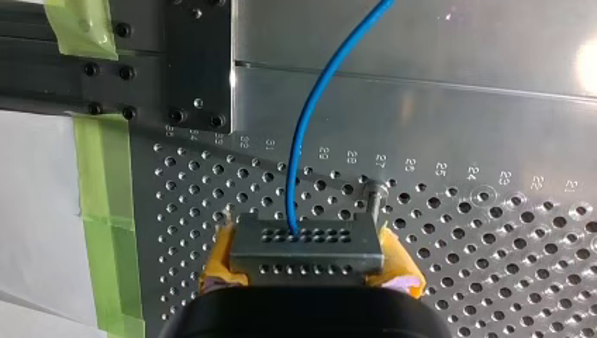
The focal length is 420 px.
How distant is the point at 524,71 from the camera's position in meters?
0.254

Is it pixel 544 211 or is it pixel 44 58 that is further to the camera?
pixel 44 58

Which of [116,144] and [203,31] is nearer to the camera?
[203,31]

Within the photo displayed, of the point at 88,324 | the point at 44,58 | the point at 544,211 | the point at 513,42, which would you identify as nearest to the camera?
the point at 513,42

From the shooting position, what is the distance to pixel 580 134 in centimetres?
25.9

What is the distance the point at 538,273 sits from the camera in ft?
0.966

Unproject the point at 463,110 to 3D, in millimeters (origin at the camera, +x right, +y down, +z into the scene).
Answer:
(104, -45, 270)

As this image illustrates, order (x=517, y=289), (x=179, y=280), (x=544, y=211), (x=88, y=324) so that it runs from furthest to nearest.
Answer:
(x=88, y=324) > (x=179, y=280) > (x=517, y=289) > (x=544, y=211)

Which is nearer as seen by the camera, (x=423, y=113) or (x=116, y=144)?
(x=423, y=113)

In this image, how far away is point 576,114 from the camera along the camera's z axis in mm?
256

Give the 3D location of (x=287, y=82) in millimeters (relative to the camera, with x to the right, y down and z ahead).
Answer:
(-8, -67, 289)

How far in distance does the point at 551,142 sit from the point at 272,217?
19.6 centimetres

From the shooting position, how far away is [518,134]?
267 mm

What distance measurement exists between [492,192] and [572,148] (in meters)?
0.053

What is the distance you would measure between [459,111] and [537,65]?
0.162 ft

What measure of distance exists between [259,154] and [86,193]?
0.162 meters

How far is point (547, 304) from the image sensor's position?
0.986 feet

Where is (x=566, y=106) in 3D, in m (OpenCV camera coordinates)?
(0.160, -0.045, 0.255)

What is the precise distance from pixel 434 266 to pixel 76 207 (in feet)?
0.985

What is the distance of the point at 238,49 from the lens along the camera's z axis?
0.950 feet

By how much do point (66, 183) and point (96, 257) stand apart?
0.070 metres

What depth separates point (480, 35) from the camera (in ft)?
0.831

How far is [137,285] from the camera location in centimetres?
38.3
